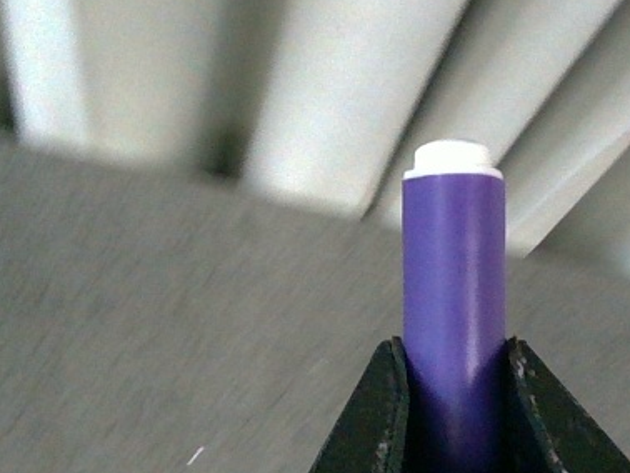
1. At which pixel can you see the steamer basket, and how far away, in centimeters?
I don't see the steamer basket anywhere in the frame.
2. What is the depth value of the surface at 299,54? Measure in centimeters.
31.1 cm
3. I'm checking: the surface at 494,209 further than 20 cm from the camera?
No
